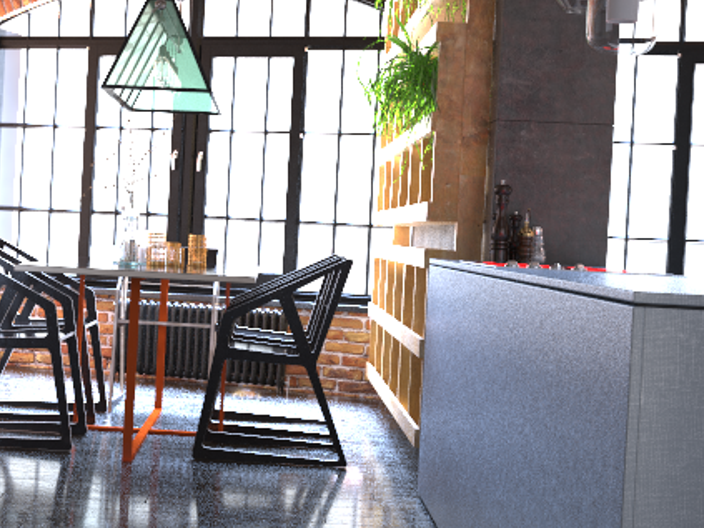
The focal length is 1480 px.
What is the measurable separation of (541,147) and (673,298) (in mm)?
2996

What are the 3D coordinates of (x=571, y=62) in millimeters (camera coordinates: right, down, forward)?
(763, -708, 5309)

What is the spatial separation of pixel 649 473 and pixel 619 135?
4389cm

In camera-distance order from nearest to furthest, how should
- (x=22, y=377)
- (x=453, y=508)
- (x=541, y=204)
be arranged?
(x=453, y=508) → (x=541, y=204) → (x=22, y=377)

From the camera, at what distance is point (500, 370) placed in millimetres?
3605

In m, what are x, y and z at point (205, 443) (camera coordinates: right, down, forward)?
(-0.62, 0.76, 6.21)

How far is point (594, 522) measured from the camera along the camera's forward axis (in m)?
2.53

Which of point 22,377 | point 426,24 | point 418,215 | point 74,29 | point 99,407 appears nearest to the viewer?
point 418,215

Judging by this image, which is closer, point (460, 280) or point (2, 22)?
point (460, 280)

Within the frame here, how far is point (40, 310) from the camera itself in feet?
29.4

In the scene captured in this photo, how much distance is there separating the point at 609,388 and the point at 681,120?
604 cm

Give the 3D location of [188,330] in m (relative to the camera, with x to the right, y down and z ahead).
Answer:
(-0.94, 0.38, 8.47)

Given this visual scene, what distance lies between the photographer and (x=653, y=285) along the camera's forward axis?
283 cm

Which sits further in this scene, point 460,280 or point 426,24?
point 426,24

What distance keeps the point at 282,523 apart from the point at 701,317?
2492mm

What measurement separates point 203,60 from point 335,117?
37278mm

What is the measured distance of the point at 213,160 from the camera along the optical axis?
45656mm

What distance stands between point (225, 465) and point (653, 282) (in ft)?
9.37

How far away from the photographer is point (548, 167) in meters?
5.31

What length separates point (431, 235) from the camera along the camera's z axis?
722cm

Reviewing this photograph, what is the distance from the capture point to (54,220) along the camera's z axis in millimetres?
44803

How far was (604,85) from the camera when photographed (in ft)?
17.4

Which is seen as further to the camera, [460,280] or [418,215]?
[418,215]
